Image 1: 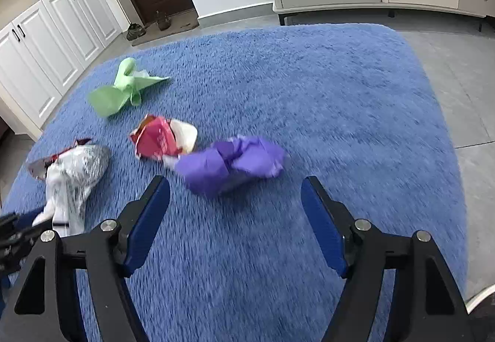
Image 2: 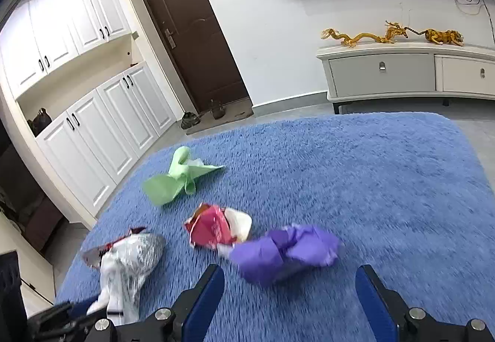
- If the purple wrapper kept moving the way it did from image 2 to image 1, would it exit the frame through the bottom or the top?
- The top.
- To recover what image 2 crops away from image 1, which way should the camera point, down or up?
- Down.
